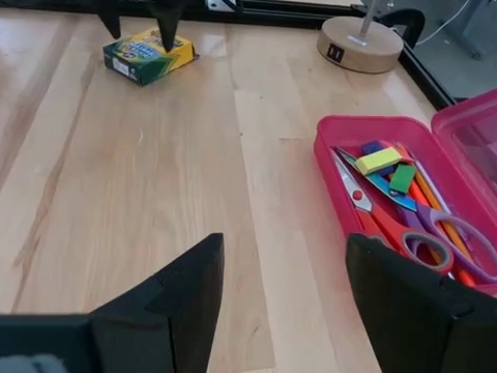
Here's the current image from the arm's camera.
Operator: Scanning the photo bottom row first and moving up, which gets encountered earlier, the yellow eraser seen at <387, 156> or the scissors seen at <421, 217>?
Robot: the scissors
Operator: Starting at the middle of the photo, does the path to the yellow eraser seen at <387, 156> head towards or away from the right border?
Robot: towards
